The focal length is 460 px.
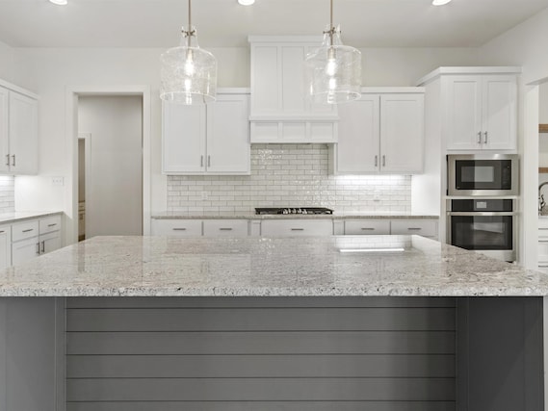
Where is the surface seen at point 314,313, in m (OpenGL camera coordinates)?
(0.17, -0.46, -1.96)

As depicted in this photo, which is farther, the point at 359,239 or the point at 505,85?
the point at 505,85

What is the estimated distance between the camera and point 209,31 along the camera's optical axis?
4.56m

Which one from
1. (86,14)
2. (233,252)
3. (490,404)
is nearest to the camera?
(490,404)

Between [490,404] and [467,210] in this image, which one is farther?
[467,210]

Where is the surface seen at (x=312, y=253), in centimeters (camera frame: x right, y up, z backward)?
(18, -22, -211)

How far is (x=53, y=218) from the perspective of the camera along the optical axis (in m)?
4.91

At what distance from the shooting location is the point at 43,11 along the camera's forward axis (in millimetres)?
4001

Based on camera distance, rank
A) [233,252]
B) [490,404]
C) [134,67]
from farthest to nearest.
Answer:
[134,67] → [233,252] → [490,404]

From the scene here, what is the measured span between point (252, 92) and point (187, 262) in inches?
123

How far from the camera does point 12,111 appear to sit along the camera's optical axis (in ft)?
14.8

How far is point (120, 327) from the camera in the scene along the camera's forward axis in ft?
6.40

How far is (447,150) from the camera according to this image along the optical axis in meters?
4.47

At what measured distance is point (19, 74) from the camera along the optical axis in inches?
199

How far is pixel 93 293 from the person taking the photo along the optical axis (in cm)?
140

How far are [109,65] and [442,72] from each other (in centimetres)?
351

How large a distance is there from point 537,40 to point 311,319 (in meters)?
3.65

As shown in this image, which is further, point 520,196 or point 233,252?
point 520,196

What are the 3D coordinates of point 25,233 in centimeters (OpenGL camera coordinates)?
(-233, -26, -431)

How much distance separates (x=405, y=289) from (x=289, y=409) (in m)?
0.90

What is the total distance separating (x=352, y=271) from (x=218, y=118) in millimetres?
3421

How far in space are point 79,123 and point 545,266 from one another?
6371 mm

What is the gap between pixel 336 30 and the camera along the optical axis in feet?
7.57
